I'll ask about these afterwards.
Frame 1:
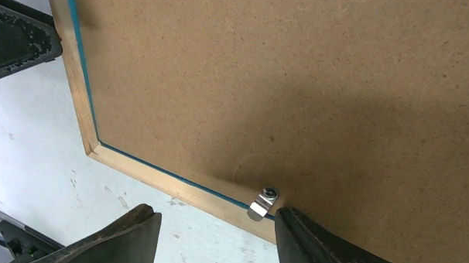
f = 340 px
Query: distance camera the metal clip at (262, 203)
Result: 151 mm
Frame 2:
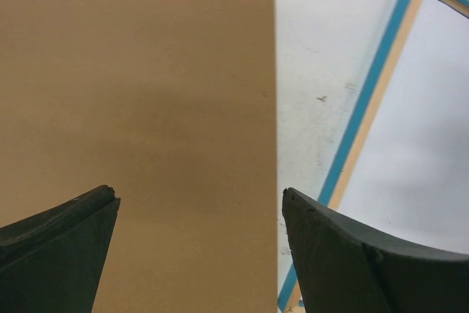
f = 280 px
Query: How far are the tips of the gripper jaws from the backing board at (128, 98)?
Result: 172 mm
